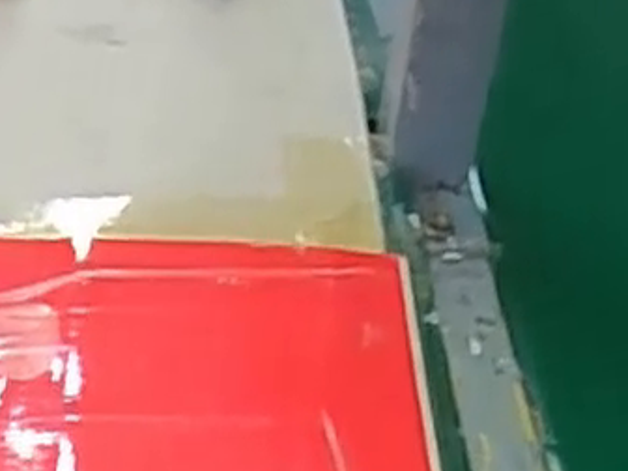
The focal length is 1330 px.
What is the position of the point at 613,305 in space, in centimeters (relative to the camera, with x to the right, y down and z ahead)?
(11.6, 2.7, 52.3)

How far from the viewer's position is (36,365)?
38.3cm

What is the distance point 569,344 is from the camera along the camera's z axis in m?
0.529

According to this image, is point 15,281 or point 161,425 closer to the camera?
point 161,425

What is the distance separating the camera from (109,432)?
0.371 metres

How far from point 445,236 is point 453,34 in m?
0.071

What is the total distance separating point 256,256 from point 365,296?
3.7 centimetres

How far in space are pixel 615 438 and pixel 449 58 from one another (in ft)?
0.698

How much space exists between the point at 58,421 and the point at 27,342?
0.029 m

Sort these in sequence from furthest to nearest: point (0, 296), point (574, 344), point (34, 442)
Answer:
point (574, 344) > point (0, 296) > point (34, 442)

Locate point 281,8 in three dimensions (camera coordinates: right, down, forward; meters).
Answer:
(-0.012, -0.086, 0.503)

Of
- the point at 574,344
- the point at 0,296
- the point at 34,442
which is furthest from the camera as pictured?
the point at 574,344

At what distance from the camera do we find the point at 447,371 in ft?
1.335

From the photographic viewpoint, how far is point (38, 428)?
37.4 centimetres

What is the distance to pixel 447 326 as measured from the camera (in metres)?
0.417

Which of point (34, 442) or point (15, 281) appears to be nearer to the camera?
point (34, 442)

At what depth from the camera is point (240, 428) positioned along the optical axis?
0.370 meters

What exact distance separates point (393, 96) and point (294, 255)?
63 millimetres

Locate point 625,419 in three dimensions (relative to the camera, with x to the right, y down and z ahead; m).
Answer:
(0.125, 0.074, 0.547)

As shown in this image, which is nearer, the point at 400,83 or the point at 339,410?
the point at 339,410

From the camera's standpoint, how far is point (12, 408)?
14.73 inches

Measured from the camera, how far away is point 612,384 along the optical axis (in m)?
0.536

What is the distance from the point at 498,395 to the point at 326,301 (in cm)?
5.8
